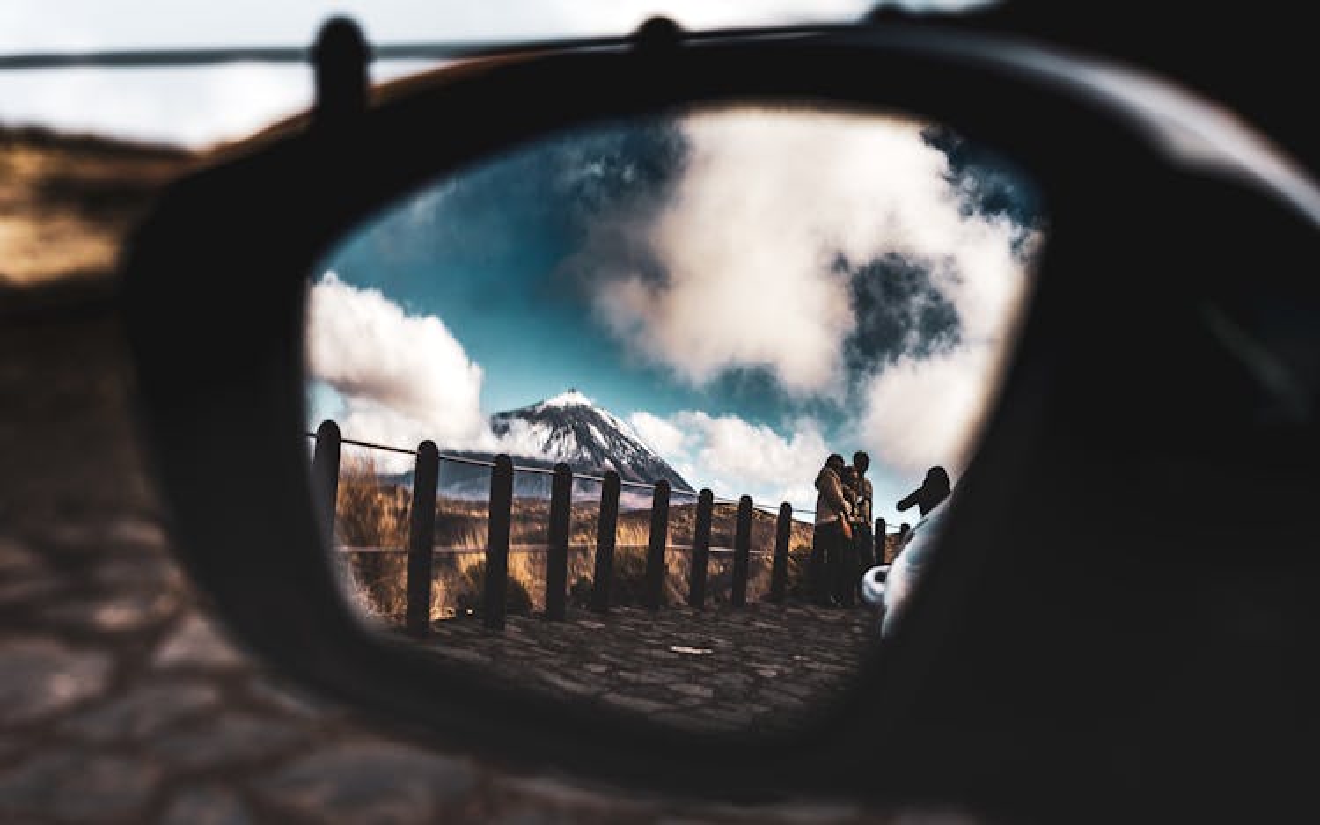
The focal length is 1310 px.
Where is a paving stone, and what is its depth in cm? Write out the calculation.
Position in the image: (141, 711)
Endpoints: (64, 732), (219, 690)
Span in pixels = √((219 − 64)² + (732 − 690)²) = 161 px
Real span ≈ 32.0 cm
Distance from the camera = focal length × real span ÷ span in pixels = 1310 × 32.0 ÷ 161 = 260.4 cm
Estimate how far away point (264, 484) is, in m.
1.825
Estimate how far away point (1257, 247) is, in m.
1.474
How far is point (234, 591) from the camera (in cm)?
178.3
